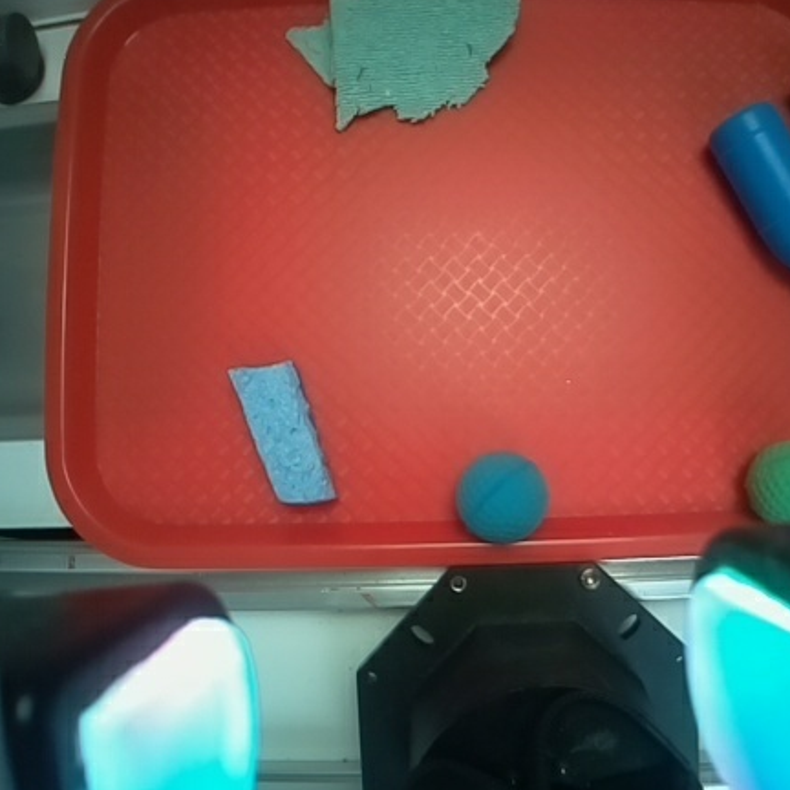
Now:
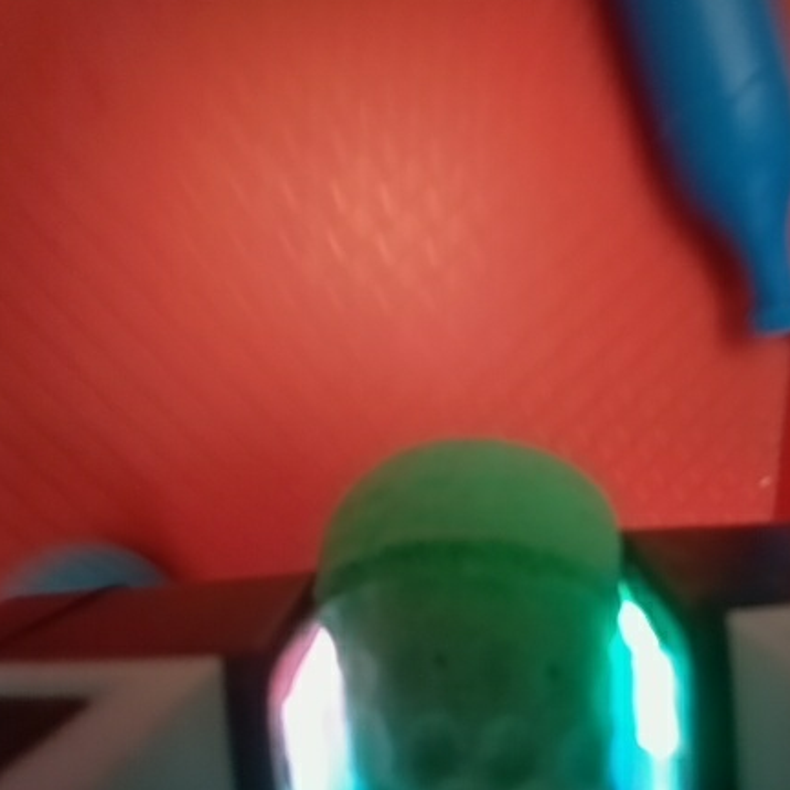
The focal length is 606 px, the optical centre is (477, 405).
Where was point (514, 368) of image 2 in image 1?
[699, 357]
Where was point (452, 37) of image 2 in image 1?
[651, 199]
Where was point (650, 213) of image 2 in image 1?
[761, 271]
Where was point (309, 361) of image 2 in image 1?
[597, 360]
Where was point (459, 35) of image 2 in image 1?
[654, 197]
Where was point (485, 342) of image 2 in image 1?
[682, 345]
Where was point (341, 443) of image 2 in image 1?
[614, 400]
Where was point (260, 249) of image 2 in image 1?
[571, 308]
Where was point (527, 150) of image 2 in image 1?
[693, 248]
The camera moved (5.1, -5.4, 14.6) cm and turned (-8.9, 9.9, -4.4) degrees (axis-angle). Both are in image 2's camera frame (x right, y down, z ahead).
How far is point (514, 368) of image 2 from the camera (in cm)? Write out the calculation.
Same point in image 1: (699, 357)
Lens distortion: small
With the camera's turn undone = (699, 357) rotated by (8.9, -9.9, 4.4) degrees = (596, 278)
Shift in y = 278 - 368 = -90 px
Pixels from centre = 278 - 405 = -127 px
Depth = (focal length × move down - pixels from centre × move ahead) / shift = (606 × (-5.4) - (-127) × 14.6) / (-90) = (-3272.4 - (-1854.2)) / (-90) = -1418.2 / (-90) = 15.8 cm
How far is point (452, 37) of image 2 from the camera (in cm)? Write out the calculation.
Same point in image 1: (651, 199)
Lens distortion: too large to triangulate
Depth ≈ 14.1 cm
